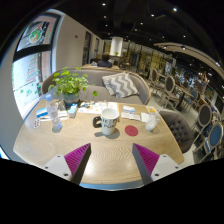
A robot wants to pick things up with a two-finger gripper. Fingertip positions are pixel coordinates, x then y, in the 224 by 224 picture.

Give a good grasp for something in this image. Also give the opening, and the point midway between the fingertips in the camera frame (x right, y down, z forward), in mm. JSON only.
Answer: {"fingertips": [[45, 103], [54, 100]], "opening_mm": 55, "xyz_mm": [-314, -48, 350]}

